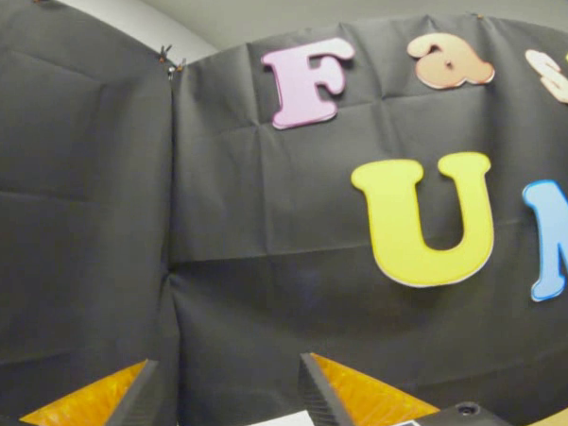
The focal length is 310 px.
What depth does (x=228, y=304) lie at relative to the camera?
28.71 inches

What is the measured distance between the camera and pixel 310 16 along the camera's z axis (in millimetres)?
2030

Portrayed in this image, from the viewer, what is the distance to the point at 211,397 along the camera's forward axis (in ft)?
2.241

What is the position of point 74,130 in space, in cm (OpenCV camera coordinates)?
(-50.9, -24.7, 59.4)

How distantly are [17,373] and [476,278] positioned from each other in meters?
0.994

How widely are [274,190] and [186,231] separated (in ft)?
0.946

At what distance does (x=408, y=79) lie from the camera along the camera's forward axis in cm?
71.2

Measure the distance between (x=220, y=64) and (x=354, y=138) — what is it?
0.618 meters

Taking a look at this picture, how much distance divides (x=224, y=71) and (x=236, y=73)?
0.061m

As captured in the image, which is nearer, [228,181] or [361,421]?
[361,421]

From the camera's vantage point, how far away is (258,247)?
29.20 inches

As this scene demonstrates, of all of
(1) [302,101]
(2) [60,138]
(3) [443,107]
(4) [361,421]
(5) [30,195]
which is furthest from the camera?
(1) [302,101]

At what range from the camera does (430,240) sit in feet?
2.036

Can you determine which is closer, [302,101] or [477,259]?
[477,259]

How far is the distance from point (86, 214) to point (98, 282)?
0.625 ft

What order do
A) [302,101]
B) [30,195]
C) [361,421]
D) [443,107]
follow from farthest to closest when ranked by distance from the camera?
1. [302,101]
2. [443,107]
3. [30,195]
4. [361,421]

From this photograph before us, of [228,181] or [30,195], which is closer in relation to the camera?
[30,195]

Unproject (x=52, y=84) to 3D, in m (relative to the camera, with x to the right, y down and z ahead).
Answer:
(-0.558, -0.391, 0.530)

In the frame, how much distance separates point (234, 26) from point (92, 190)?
2384 millimetres

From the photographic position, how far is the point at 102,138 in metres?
0.680

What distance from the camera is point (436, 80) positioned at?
0.673m

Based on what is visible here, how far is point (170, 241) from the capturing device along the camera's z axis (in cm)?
83.8

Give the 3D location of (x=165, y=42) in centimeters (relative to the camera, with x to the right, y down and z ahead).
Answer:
(-81.1, -151.0, 183.2)
